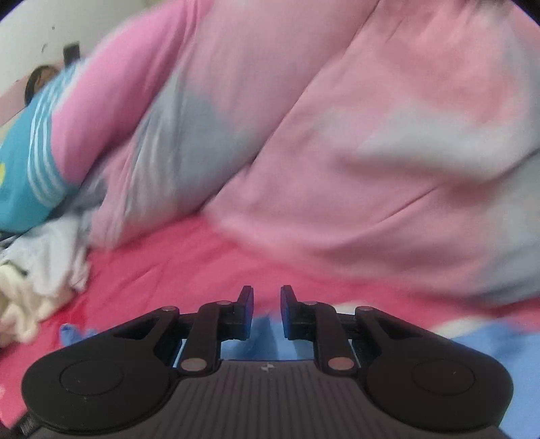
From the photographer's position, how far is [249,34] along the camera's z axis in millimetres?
201

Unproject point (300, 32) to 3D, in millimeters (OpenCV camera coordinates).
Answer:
(32, -199, 194)

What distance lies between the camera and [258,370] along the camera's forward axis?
61mm

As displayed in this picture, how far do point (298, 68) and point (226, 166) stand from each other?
0.409 ft

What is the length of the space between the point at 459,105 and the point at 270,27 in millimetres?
192

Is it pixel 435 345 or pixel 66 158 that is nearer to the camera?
pixel 435 345

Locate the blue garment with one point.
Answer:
(489, 341)

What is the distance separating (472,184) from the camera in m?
0.120

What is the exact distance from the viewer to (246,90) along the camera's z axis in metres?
0.220

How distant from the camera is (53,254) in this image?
282mm

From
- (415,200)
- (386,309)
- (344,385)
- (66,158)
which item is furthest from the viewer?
(66,158)

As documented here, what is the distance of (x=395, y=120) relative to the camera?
6.06 inches

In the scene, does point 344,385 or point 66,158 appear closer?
point 344,385

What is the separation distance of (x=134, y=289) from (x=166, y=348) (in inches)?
8.62

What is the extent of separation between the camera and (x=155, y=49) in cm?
24.8

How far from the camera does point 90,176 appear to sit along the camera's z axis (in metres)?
0.317

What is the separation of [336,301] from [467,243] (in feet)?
0.350

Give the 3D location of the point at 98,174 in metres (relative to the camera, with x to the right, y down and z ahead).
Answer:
(-0.258, -0.085, 0.313)
